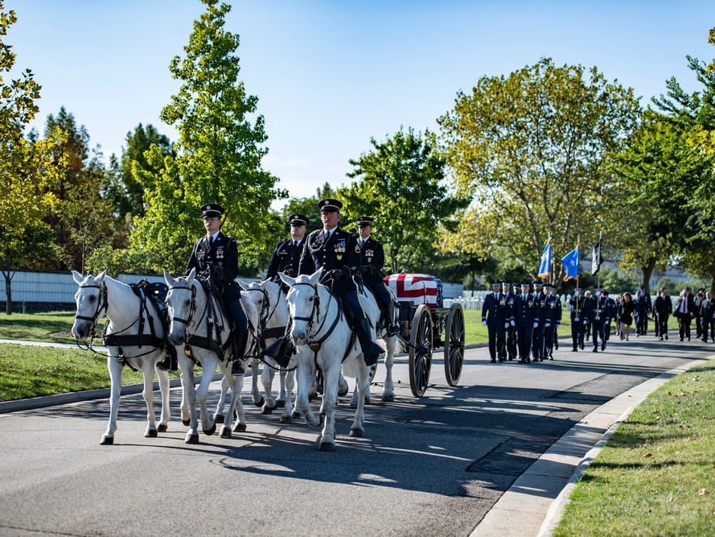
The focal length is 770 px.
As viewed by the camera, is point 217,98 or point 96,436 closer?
point 96,436

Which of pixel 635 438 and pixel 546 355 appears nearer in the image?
pixel 635 438

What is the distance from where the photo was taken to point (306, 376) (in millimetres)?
8952

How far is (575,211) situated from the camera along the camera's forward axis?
40.8 meters

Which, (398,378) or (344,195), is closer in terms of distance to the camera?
(398,378)

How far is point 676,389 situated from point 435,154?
25.3 m

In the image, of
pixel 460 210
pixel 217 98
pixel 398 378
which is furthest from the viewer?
pixel 460 210

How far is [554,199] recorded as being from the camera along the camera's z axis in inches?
1631

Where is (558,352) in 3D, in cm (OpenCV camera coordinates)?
(688, 286, 2625)

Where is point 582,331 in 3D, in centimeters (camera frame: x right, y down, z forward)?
(780, 217, 2657)

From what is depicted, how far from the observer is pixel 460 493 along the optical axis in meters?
7.13

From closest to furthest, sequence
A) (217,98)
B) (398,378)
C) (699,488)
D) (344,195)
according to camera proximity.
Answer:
(699,488) < (398,378) < (217,98) < (344,195)

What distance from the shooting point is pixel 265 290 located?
35.2 ft

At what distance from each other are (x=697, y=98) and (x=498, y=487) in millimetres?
39625

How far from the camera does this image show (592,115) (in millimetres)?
37843

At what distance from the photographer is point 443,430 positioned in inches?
409

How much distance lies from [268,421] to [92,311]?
3303 mm

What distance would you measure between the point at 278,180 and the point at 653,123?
25903mm

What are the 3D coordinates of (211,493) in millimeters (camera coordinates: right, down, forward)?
(-1293, 2000, 6855)

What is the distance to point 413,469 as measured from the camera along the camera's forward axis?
317 inches

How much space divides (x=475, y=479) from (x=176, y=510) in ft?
9.88

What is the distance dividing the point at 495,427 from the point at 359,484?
392cm
